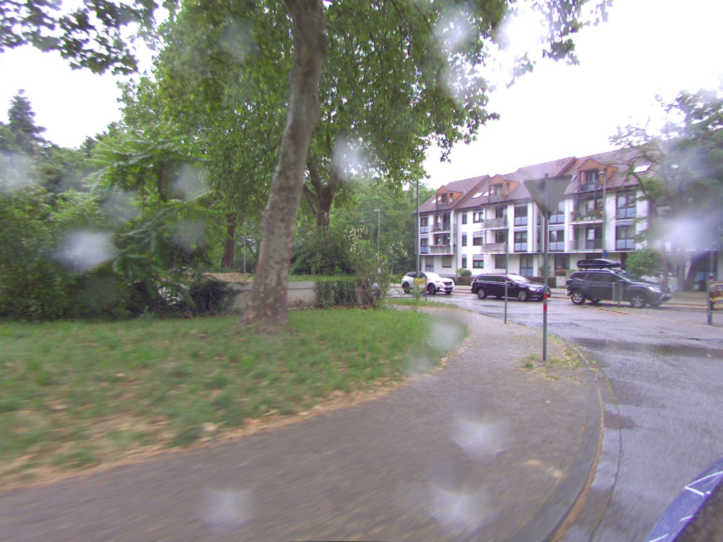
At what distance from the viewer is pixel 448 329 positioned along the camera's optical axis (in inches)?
435

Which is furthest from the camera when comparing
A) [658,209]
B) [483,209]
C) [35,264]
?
[483,209]

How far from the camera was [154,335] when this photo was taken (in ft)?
24.0

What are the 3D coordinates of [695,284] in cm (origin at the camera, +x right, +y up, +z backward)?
(2387, -92, -3338)

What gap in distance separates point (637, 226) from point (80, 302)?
43.5 metres

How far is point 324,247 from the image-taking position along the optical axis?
690 inches

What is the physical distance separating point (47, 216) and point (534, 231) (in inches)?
1790

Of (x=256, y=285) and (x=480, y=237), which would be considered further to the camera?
(x=480, y=237)

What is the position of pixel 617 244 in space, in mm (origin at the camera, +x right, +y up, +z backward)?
(23027, 2364, -41754)

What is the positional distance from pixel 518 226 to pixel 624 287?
3102cm

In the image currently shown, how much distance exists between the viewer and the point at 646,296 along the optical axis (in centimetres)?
2005

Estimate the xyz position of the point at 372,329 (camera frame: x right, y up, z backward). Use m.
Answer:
(0.24, -1.23, -9.88)

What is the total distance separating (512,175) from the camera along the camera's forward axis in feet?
171

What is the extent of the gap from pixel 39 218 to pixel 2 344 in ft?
16.7

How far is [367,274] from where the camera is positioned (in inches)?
621

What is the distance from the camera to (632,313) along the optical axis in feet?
55.1

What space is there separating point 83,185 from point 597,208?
4306cm

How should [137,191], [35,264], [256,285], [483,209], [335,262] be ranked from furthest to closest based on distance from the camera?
[483,209] → [335,262] → [137,191] → [35,264] → [256,285]

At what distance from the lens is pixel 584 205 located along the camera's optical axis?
4516 cm

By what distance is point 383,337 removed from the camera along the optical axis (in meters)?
8.66

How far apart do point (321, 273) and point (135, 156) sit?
26.1ft

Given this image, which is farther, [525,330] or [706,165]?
[706,165]

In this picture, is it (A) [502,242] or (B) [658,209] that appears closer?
(B) [658,209]
